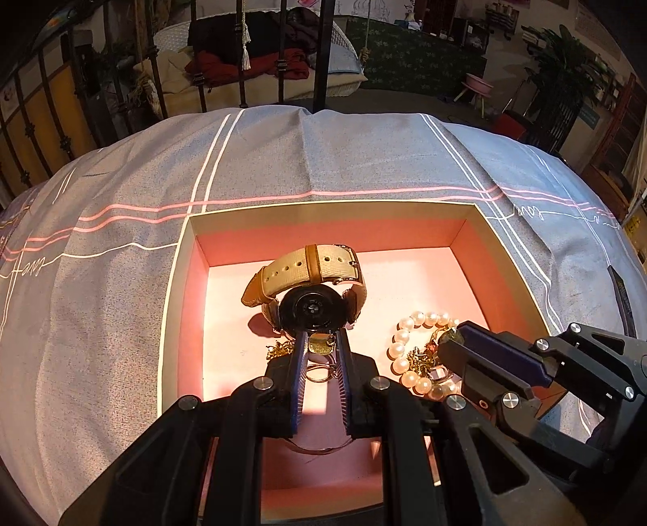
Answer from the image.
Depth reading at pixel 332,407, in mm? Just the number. 120
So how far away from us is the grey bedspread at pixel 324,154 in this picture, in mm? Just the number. 241
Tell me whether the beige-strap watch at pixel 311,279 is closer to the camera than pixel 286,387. No.
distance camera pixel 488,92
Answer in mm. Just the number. 1676
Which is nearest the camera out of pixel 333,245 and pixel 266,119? pixel 333,245
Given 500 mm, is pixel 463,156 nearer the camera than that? Yes.
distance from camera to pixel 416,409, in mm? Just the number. 65
